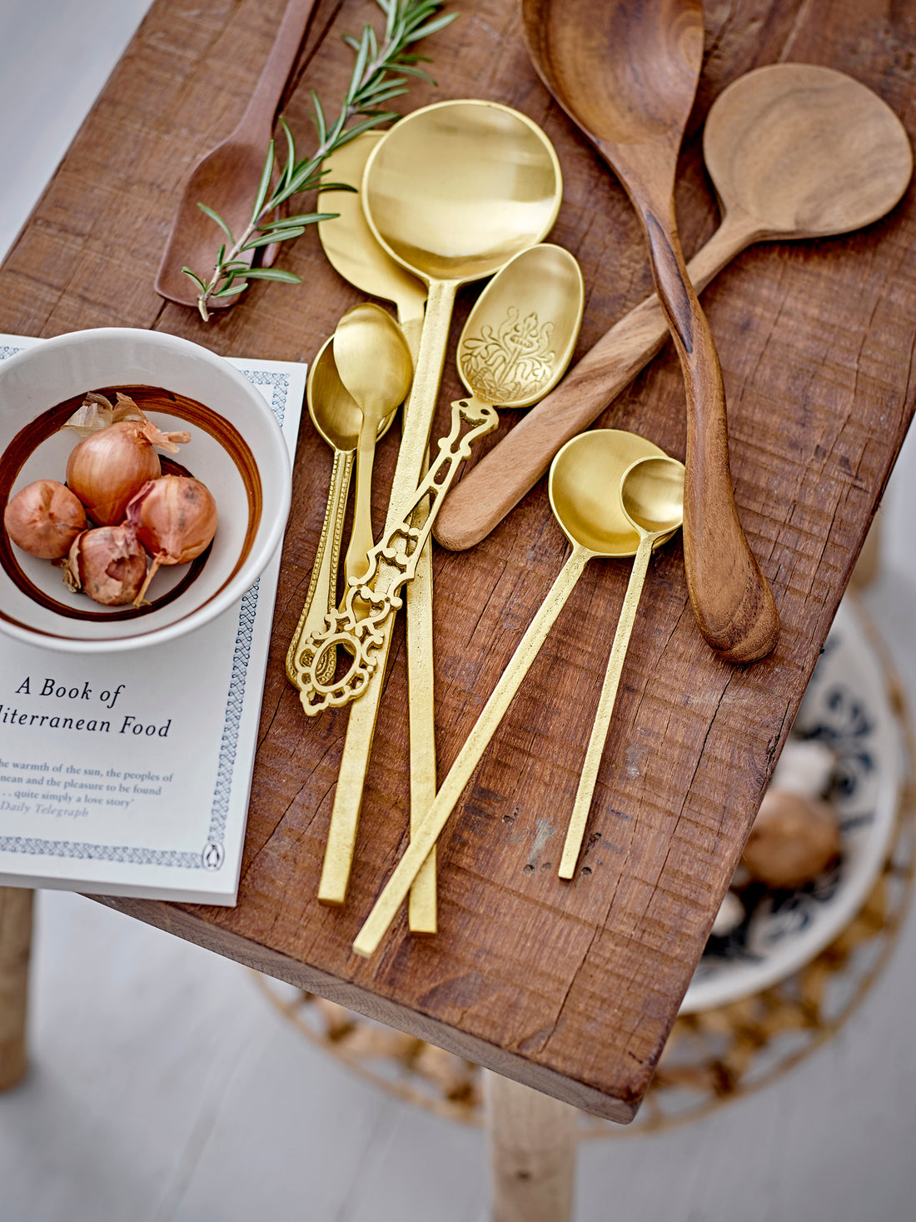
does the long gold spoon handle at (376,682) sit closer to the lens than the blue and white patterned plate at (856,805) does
yes
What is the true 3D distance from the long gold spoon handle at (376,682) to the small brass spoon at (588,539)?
approximately 8.5 cm
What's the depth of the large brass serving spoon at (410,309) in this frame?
approximately 48.7 cm
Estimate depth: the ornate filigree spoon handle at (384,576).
approximately 44.7 cm
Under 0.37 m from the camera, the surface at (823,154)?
no
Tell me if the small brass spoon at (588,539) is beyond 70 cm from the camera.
no
